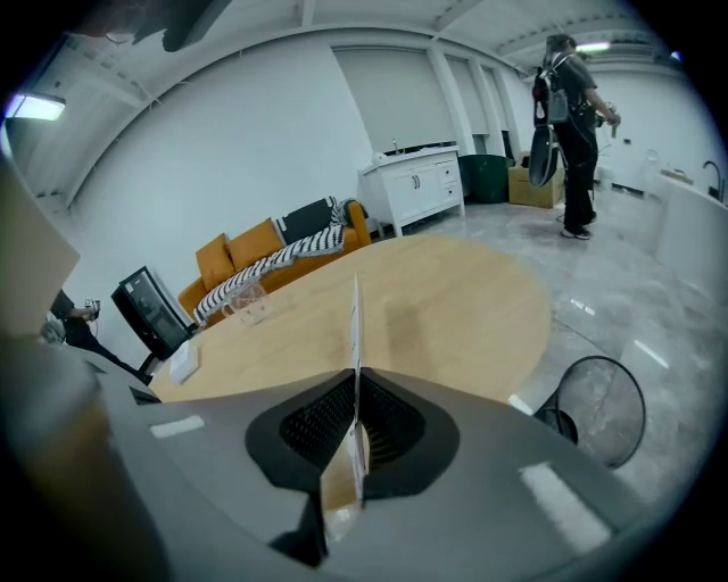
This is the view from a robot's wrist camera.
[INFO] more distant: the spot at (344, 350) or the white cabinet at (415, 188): the white cabinet at (415, 188)
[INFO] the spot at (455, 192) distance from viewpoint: 5.5 feet
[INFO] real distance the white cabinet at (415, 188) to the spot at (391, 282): 5.3 feet
